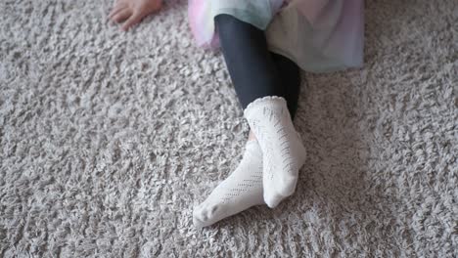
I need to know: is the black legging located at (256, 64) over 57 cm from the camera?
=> yes
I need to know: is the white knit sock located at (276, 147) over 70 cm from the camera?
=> yes
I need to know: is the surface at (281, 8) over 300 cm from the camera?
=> no
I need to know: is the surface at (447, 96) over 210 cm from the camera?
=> no
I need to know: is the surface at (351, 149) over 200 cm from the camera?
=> no
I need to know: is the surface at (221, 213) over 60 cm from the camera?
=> yes
